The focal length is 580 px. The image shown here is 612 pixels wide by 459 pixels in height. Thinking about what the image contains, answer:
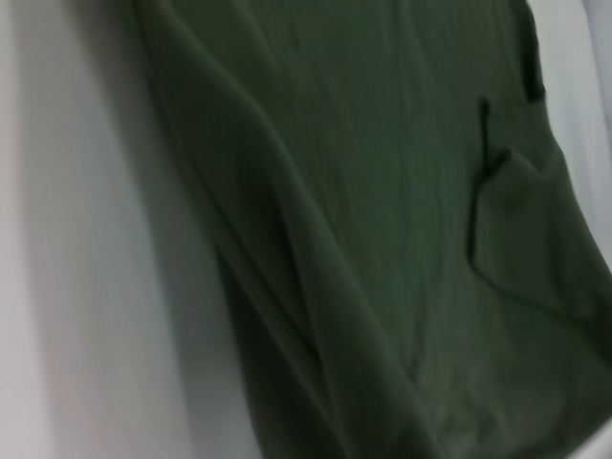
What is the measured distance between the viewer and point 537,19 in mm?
641

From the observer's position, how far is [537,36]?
628 millimetres

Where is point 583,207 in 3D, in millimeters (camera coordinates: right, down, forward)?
(330, -30, 684)

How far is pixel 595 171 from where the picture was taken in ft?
2.489

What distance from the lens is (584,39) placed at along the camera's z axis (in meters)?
0.822

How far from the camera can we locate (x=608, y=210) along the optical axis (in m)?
0.790

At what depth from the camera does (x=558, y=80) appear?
0.678 m

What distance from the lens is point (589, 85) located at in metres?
0.802

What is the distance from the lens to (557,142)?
63.1cm

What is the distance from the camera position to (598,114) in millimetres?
821

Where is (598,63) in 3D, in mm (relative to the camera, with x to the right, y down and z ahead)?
(431, -245, 849)
